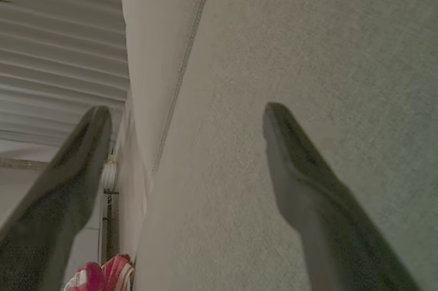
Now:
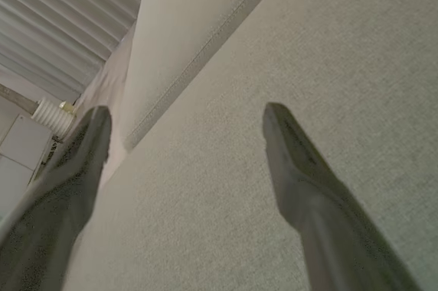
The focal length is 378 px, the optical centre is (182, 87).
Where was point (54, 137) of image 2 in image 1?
[107, 191]
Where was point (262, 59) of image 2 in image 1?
[209, 59]
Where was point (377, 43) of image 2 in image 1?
[278, 10]
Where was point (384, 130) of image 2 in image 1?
[301, 91]
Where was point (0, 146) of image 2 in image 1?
hidden
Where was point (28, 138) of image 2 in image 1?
hidden
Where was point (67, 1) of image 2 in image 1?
[68, 62]
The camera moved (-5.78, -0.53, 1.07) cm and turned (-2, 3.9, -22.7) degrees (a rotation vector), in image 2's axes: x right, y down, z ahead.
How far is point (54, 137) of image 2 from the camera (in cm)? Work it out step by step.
Match in image 1: (107, 191)
Lens distortion: small
Without the rotation = (107, 191) rotated by (2, -3.9, 22.7) degrees = (49, 137)
Parallax in x = 49 - 54 = -5 px, too small to triangulate
Estimated depth ~ 349.8 cm
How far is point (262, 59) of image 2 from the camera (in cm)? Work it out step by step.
Match in image 1: (209, 59)
Lens distortion: small
Without the rotation = (209, 59) rotated by (2, -3.9, 22.7) degrees = (195, 54)
Parallax in x = 195 - 262 = -67 px
Pixels from centre = 195 - 182 = 13 px
Depth = (focal length * move right - pixels from centre * move ahead) / parallax = (378 * (-5.78) - 13 * 1.07) / (-67) = (-2184.84 - 13.91) / (-67) = -2198.75 / (-67) = 32.8 cm
